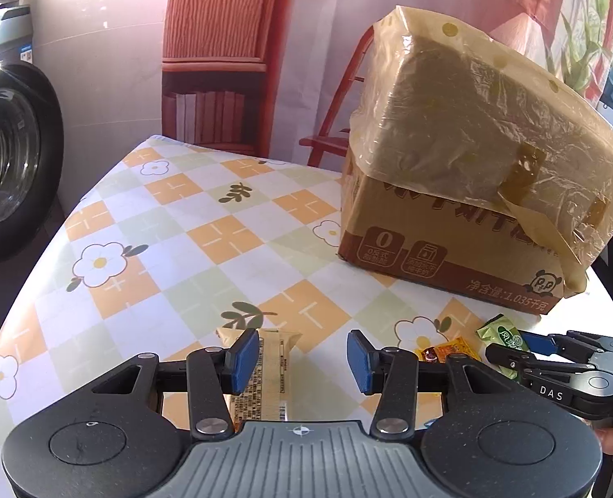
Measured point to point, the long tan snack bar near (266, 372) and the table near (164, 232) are 7.1 inches apart.
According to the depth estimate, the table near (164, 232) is 10.8 inches from the camera.
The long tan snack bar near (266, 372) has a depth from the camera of 6.6 inches.
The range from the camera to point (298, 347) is 8.6 inches.
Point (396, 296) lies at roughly 10.8 inches from the camera.
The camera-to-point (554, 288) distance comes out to 10.3 inches.
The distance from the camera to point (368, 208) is 9.7 inches.
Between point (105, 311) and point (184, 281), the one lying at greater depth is point (184, 281).
